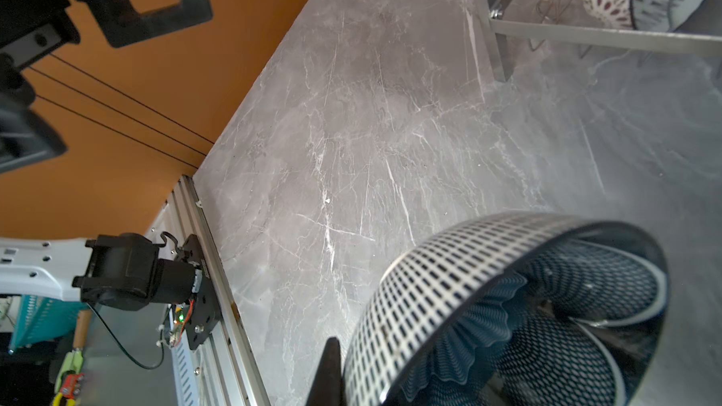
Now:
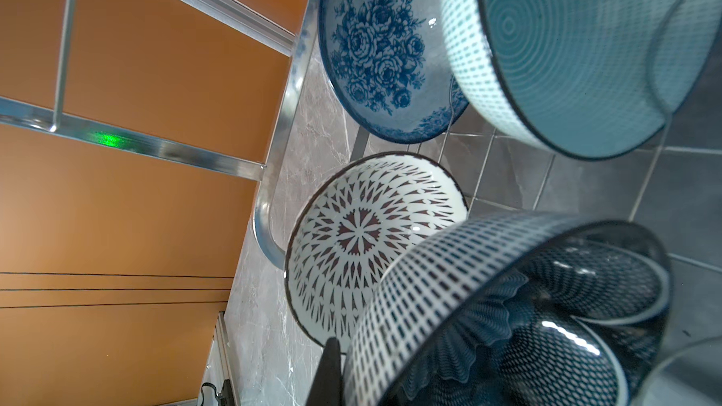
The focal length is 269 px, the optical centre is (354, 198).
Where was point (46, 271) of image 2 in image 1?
out of view
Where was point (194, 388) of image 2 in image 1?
hidden
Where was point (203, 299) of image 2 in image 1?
[169, 151]
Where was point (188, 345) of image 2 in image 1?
[133, 198]
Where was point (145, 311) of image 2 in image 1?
[93, 131]
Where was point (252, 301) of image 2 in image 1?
[256, 151]
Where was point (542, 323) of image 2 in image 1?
moved
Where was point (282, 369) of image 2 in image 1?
[309, 204]
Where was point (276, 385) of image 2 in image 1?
[295, 221]
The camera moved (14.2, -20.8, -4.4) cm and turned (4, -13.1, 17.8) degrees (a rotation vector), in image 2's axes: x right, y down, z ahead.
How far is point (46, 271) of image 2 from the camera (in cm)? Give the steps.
Same point in image 1: out of view, so can't triangulate
Estimated depth ≈ 56.8 cm
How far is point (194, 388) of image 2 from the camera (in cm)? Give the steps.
Same point in image 1: hidden, so can't triangulate
Estimated depth ≈ 81.2 cm
